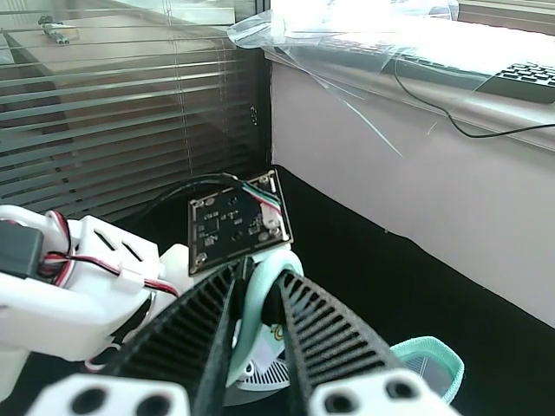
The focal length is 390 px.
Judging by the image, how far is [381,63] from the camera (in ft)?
1.85

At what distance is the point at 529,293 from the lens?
1.746 feet

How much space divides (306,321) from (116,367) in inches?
1.87

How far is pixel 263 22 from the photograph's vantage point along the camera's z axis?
2.134ft

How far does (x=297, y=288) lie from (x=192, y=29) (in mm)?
674

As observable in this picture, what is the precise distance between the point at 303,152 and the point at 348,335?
0.72m

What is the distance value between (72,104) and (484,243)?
656 mm

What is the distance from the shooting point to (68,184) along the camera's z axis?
674 millimetres

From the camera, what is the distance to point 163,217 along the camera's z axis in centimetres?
76.2

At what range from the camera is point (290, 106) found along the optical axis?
782mm

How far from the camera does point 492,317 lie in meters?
0.55

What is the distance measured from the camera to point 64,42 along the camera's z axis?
0.58 metres

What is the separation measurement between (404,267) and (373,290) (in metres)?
0.08

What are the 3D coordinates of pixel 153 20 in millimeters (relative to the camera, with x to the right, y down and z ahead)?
(-199, -298, 644)

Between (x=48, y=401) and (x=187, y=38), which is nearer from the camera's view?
(x=48, y=401)

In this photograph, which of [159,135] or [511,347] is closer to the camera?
[511,347]

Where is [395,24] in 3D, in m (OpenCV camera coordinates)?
(0.203, -0.302, 0.671)

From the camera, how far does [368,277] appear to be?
2.056ft

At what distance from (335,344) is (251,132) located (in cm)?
80.0

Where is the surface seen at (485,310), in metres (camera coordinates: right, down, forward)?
(0.297, 0.154, 0.560)

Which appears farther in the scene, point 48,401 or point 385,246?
point 385,246

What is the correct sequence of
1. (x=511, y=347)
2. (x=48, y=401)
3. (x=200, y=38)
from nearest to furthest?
(x=48, y=401), (x=511, y=347), (x=200, y=38)

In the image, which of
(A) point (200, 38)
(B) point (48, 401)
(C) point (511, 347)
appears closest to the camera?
(B) point (48, 401)
